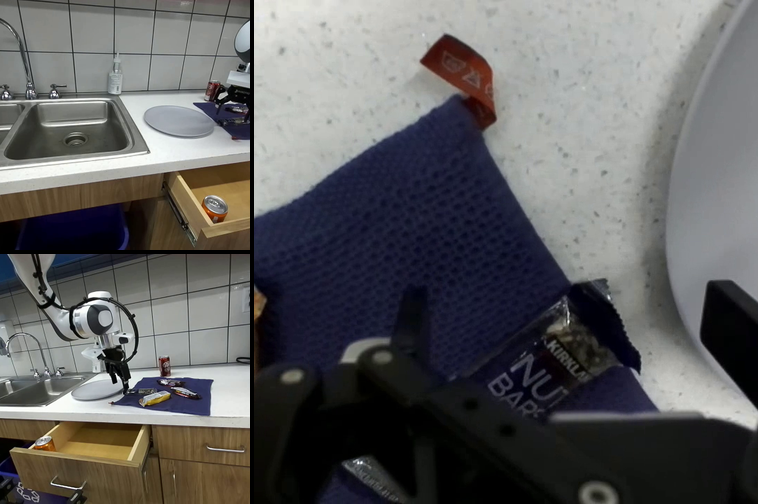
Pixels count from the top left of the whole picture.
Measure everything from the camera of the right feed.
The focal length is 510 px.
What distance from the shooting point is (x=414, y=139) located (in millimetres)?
179

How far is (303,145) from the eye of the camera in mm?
180

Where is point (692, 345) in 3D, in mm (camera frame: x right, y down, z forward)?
(87, 44, 247)

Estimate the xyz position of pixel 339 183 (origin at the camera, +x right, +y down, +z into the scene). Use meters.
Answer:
(-0.061, -0.025, 0.183)

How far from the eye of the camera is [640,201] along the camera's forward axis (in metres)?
0.209

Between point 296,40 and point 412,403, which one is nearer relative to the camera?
point 412,403

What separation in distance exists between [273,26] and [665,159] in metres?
0.149

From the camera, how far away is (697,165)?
192 millimetres

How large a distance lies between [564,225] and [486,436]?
0.136 m

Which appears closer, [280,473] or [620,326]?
[280,473]

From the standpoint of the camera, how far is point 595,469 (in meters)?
0.074

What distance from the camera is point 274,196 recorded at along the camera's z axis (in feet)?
0.614

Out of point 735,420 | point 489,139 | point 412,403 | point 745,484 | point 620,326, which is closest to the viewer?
point 745,484

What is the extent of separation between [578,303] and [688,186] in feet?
0.201

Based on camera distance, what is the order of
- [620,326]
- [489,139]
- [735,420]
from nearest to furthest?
[489,139] → [620,326] → [735,420]

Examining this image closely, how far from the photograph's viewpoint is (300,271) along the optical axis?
0.639 ft

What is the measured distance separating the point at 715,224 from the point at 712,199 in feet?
0.036

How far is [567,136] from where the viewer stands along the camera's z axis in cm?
19.3

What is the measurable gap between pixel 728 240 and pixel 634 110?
0.066 meters

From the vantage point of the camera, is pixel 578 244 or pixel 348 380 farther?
pixel 578 244

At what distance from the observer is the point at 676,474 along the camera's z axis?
0.275ft

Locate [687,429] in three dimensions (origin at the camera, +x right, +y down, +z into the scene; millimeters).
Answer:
(32, 32, 94)

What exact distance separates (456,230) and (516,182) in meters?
0.030
